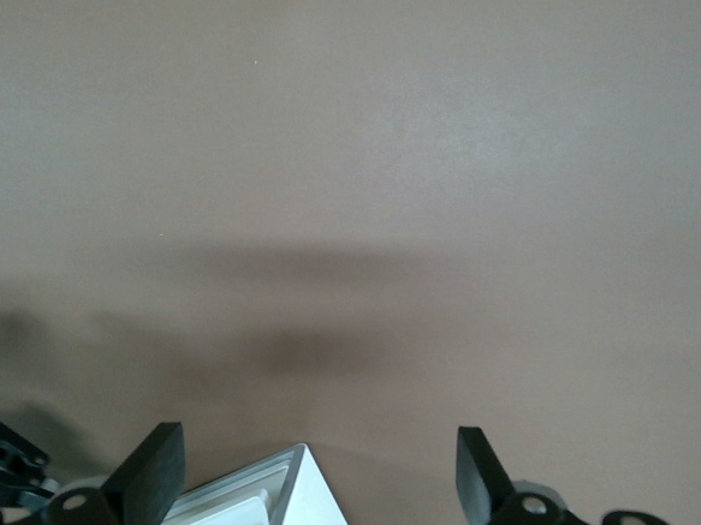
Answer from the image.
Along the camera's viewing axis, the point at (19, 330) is 42.9 cm out.
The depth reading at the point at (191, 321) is 41.6 cm.
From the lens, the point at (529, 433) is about 40.9 cm away.
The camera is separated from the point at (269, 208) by 39.5 cm.
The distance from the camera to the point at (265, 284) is 40.6 cm.
